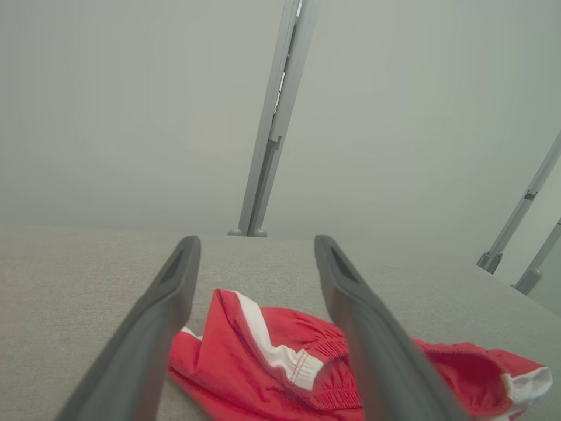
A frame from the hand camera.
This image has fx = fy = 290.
### Which lies at a shorter distance from the camera: the surface at column 344, row 385 or the surface at column 145, row 167? Format: JSON
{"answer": "surface at column 344, row 385"}

### What's the camera depth reading for the surface at column 148, row 27? Use cm. Roughly is fine. Format: JSON
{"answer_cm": 53}

### The surface at column 145, row 167 from the surface at column 344, row 385, distance? Use cm. Roughly is fine. Format: JSON
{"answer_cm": 59}

### Please tell me the depth of the surface at column 314, row 197 as seen from the camera. Use cm. Roughly is fine. Format: JSON
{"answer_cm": 82}

### If you stretched a string from the surface at column 314, row 197 straight to the surface at column 501, row 204, how long would it be? Use cm. Roughly is fine. Format: JSON
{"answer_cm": 75}

### In this image, which is closer: the surface at column 501, row 204 or the surface at column 280, row 111? Format: JSON
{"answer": "surface at column 280, row 111"}

### how far away is the surface at column 148, row 365 from the camera in this shot
Use cm. Roughly is fine. Format: JSON
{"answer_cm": 6}

### Please determine how far apart the surface at column 148, row 365 and the surface at column 280, row 111 are. Use cm. Roughly is fine. Format: JSON
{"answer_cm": 69}

